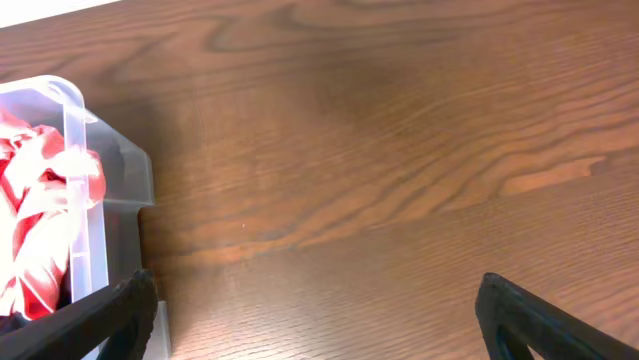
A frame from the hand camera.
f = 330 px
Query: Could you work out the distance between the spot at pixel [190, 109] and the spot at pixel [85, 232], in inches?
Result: Around 7.7 in
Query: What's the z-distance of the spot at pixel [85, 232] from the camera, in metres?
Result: Around 0.229 m
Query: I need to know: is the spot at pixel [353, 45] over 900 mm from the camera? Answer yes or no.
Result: No
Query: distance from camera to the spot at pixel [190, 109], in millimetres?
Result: Around 382 mm
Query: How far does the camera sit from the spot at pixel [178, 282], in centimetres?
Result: Around 34.4 cm
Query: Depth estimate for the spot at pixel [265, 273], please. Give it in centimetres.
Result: Around 34.2 cm
